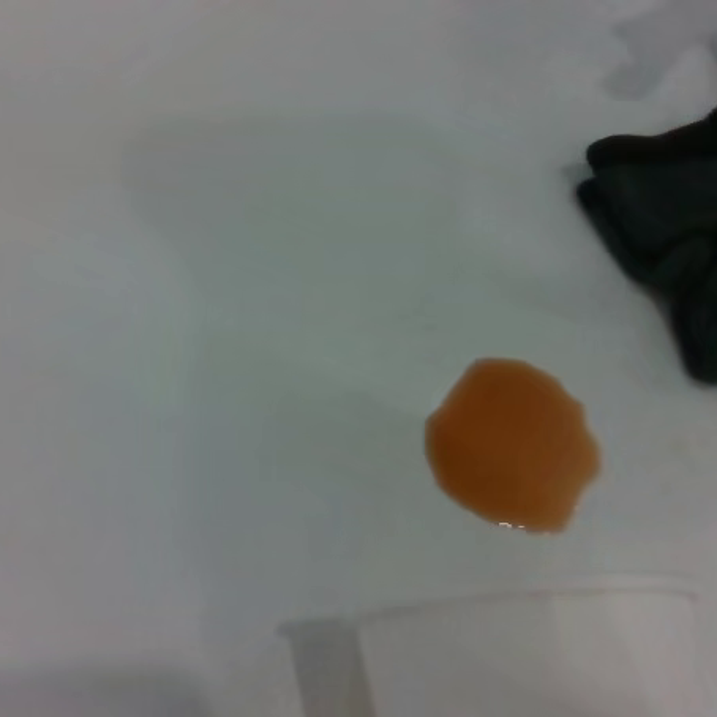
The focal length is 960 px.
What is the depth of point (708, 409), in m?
0.283
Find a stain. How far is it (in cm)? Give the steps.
Location: (510, 449)
Edge pixels: (443, 403), (584, 487)
Apparent size = sqrt((584 - 443)^2 + (487 - 403)^2) = 164 px
Physical size ≈ 4.5 cm
Distance from the camera = focal length * physical size / apparent size = 960 * 4.5 / 164 = 26.3 cm
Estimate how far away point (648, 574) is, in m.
0.256
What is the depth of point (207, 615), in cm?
23.3
